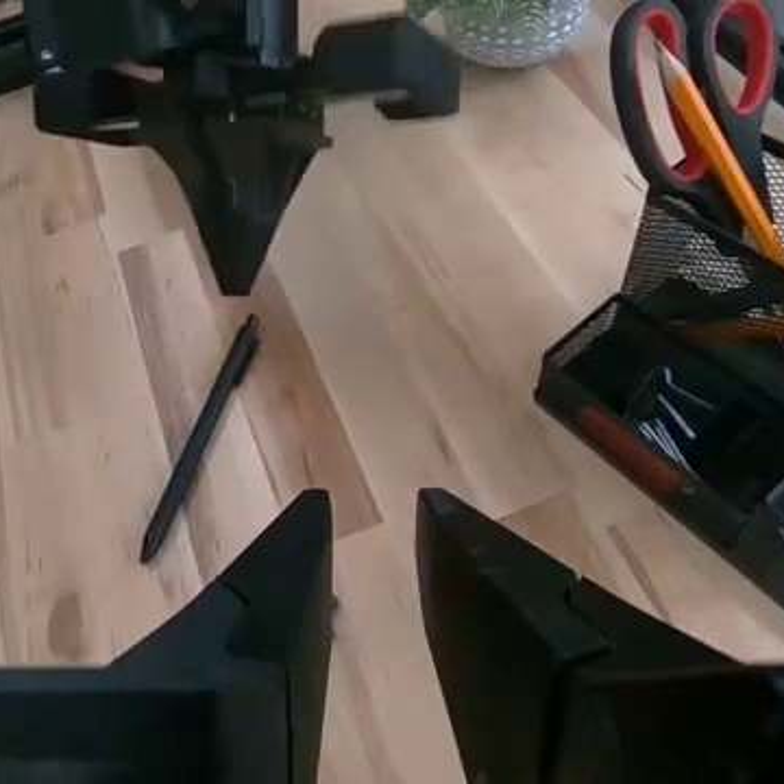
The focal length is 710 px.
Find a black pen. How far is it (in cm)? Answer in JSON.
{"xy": [247, 338], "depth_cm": 38.1}
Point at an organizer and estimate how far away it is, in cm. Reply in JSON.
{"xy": [667, 366], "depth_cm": 31.9}
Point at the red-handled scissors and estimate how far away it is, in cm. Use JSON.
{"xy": [697, 186], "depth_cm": 26.5}
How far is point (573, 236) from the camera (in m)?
0.389
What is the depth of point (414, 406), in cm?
35.0
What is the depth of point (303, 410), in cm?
35.8
